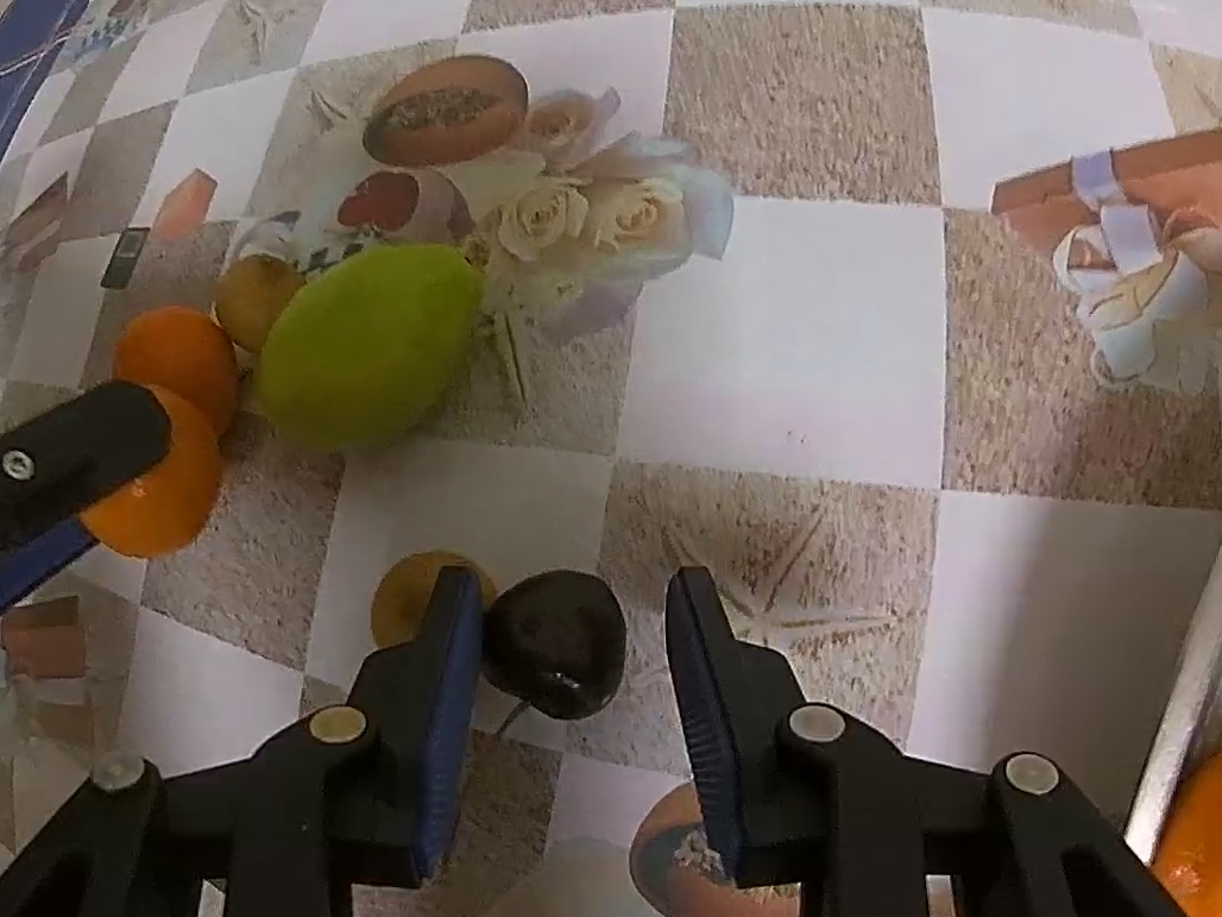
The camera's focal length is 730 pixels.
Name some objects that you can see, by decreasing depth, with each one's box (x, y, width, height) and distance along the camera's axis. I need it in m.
small brown round fruit: [214, 255, 90, 99], 0.171 m
orange tangerine: [112, 306, 127, 130], 0.164 m
green fruit: [256, 244, 225, 207], 0.142 m
small brown round fruit: [371, 551, 126, 96], 0.134 m
orange tangerine: [80, 384, 142, 174], 0.129 m

